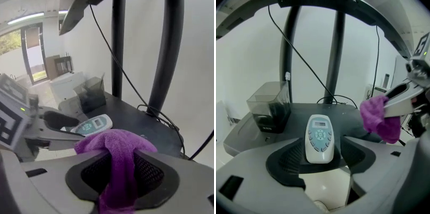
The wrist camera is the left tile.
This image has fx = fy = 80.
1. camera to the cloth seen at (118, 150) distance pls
88 mm.
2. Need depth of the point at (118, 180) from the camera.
83 mm.
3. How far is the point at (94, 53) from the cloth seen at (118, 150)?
1517 mm.
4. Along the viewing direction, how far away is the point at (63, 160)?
63 mm.
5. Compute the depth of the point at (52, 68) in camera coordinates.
2956 mm.
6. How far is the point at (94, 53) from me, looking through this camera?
1248 mm.
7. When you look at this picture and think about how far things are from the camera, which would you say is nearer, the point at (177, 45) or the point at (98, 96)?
The point at (177, 45).
